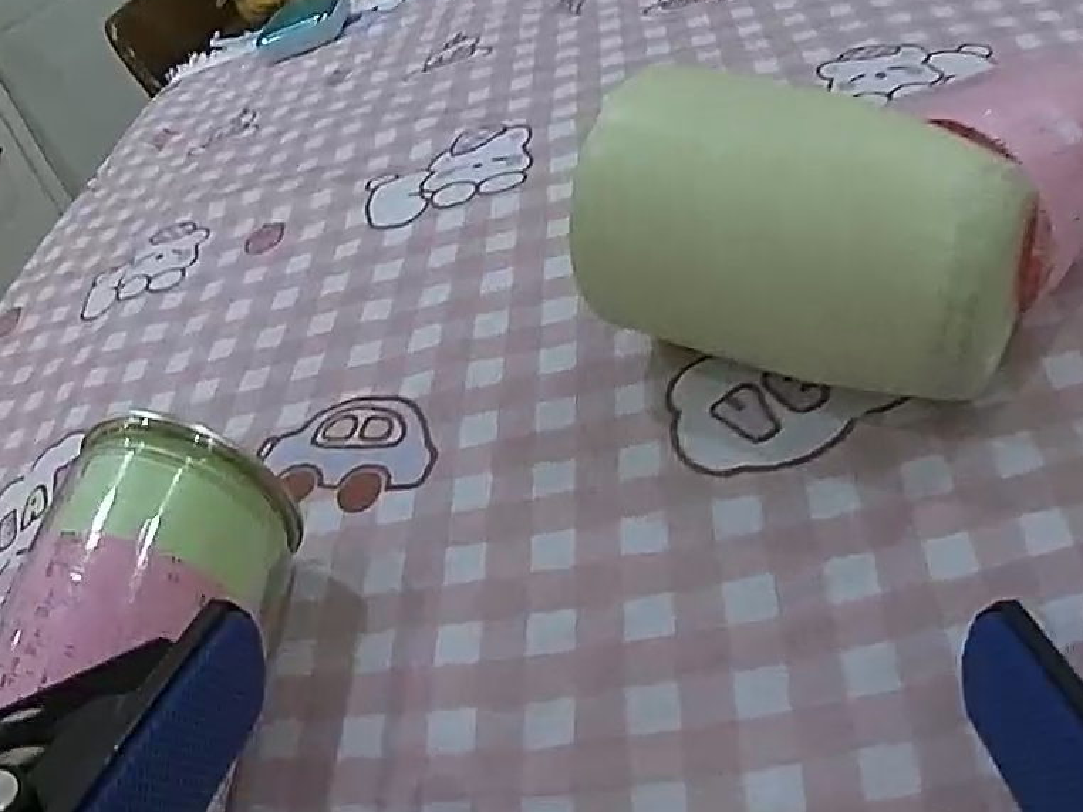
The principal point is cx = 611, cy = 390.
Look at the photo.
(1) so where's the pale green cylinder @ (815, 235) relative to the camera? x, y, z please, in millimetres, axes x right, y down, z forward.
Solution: (46, -29, 192)
